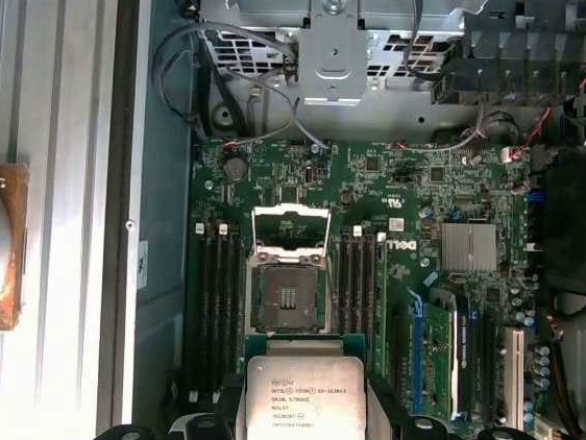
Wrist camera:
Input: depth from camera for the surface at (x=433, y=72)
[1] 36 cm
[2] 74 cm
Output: 1
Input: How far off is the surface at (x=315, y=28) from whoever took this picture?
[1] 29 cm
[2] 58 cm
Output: 1
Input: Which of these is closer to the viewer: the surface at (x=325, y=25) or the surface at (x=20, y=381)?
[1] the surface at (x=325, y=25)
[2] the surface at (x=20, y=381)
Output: 1
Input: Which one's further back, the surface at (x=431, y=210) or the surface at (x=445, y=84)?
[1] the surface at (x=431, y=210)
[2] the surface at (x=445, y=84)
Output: 1
